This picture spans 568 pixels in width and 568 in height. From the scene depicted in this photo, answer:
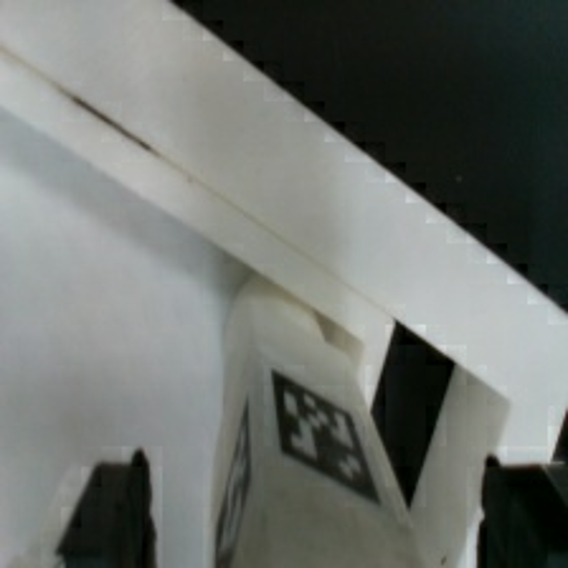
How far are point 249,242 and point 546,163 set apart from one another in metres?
0.11

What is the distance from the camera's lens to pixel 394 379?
0.495 feet

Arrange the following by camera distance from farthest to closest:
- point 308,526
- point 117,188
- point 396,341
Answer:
point 396,341 > point 117,188 > point 308,526

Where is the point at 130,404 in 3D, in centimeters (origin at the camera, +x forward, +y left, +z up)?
(13.7, 5.4, -2.4)

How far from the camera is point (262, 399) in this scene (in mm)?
81

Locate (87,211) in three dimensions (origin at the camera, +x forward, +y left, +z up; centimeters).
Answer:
(12.5, 6.2, 1.2)

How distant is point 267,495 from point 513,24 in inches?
4.96

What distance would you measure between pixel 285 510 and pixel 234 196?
54mm

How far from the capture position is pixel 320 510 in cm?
6.5

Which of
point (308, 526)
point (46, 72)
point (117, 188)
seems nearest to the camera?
point (308, 526)

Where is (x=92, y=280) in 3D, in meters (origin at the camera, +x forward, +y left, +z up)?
(0.129, 0.063, 0.000)

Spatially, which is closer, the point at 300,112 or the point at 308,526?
the point at 308,526

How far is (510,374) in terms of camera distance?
12.2 centimetres

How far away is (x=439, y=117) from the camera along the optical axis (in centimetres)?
13.6

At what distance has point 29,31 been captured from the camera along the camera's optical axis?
0.299ft

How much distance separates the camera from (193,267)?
0.13 metres

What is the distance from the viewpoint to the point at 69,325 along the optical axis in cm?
13.0

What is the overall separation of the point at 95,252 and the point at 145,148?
0.04 meters

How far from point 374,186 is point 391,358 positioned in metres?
0.06

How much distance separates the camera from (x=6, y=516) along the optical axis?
0.14 metres

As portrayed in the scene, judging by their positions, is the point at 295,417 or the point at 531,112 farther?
the point at 531,112

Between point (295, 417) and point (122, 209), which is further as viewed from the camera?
point (122, 209)
